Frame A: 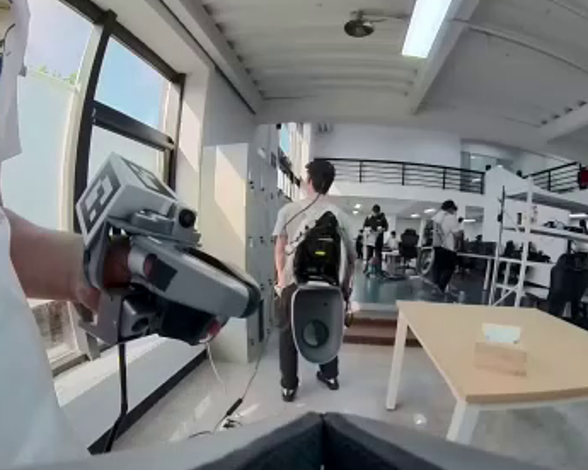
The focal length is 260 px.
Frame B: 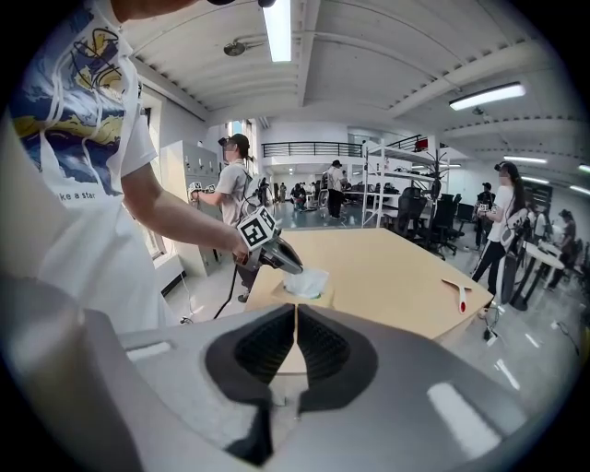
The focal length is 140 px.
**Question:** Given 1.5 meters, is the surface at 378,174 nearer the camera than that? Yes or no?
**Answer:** No.

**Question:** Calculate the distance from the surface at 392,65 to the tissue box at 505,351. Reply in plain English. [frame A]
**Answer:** From the surface at 392,65 to the tissue box at 505,351 it is 2.78 meters.

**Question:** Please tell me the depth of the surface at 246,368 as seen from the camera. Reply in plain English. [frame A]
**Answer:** Measured from the camera, the surface at 246,368 is 1.98 meters away.

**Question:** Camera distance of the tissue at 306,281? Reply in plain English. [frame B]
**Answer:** The distance between the lens and the tissue at 306,281 is 0.37 meters.

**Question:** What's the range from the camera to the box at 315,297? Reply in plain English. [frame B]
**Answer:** The estimated depth of the box at 315,297 from the camera is 0.35 meters.

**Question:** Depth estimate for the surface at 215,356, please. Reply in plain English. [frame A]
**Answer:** The surface at 215,356 is at a depth of 2.12 meters.

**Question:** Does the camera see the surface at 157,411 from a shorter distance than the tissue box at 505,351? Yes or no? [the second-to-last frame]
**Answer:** No.

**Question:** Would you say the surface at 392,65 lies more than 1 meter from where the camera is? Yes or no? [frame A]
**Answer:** Yes.

